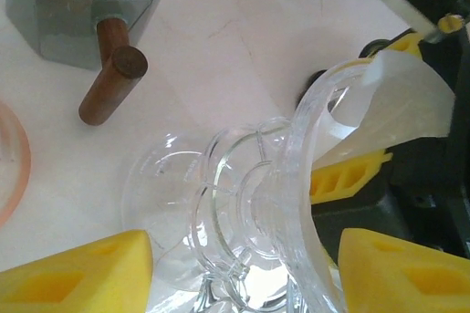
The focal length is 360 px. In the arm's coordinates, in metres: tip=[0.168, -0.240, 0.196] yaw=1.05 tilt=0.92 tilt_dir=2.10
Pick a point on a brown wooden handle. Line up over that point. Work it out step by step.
Brown wooden handle: at (111, 82)
Going straight down, the gripper lands at: (98, 237)
Offset right in the image ≈ -0.018 m, after correcting for the viewing angle (in raw pixels, the point is right of the landing spot)
Offset up in the image ≈ 0.078 m
Image right, in the arm's axes = (cos(yaw), sin(yaw)) = (cos(1.05), sin(1.05)) = (0.498, 0.867)
Image up, in the arm's axes = (-sin(yaw), cos(yaw)) = (-0.867, 0.498)
Move = offset right × image right + offset up × image up = -0.018 × (0.498, 0.867) + 0.078 × (-0.867, 0.498) = (-0.077, 0.023) m
Goal = tip + move = (0.168, -0.240) + (-0.077, 0.023) = (0.091, -0.217) m
Length of the move = √((-0.077)² + 0.023²) = 0.080 m
Lined up to begin with (within 0.02 m)? 0.080 ≥ 0.02, so no
